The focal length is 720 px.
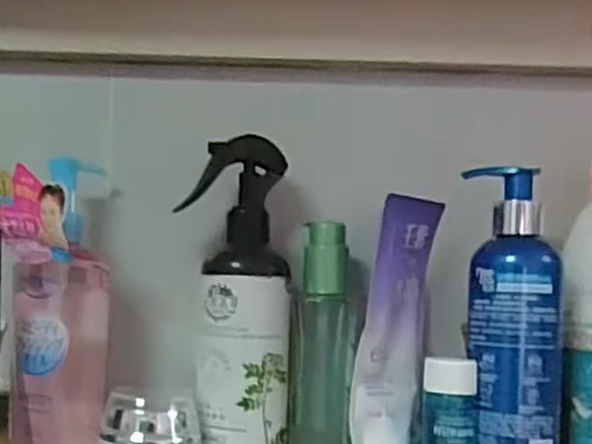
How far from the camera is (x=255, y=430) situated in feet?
1.34

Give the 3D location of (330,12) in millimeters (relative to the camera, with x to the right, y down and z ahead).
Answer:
(30, -217, 803)

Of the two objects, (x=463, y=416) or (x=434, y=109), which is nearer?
(x=463, y=416)

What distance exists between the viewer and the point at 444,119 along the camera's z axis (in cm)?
56.9

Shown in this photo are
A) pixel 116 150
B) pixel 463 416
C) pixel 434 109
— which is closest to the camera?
pixel 463 416

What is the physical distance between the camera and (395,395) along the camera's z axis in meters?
0.45

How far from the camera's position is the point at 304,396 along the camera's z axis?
441 millimetres

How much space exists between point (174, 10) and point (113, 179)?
1.099 ft

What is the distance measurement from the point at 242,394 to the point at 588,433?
0.20 meters

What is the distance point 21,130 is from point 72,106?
1.44 inches

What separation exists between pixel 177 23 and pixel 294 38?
0.424 ft

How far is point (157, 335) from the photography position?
479 millimetres

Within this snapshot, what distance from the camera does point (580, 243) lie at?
0.47 meters

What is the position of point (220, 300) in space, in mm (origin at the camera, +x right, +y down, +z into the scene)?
(-45, 46, 418)

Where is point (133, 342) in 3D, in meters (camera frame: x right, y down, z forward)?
(-0.108, 0.080, 0.466)

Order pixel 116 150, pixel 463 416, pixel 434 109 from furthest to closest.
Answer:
1. pixel 434 109
2. pixel 116 150
3. pixel 463 416

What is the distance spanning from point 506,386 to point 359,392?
7.8 cm

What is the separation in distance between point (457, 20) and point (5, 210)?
562 mm

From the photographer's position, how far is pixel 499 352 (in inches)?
16.78

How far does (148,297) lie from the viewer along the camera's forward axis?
478mm

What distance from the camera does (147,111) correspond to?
0.48 m

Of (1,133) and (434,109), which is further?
(434,109)
